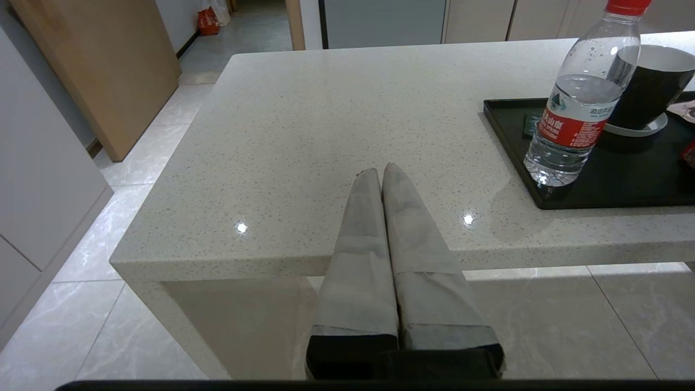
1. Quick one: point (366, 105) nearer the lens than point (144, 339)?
yes
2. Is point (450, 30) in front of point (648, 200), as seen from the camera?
no
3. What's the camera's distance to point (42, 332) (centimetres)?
127.2
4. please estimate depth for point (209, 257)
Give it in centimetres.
37.5
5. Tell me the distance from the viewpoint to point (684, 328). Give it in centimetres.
114.8
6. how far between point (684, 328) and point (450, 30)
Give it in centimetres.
166.4
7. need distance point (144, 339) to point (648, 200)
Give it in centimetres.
144.6
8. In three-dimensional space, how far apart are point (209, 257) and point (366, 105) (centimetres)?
38.1
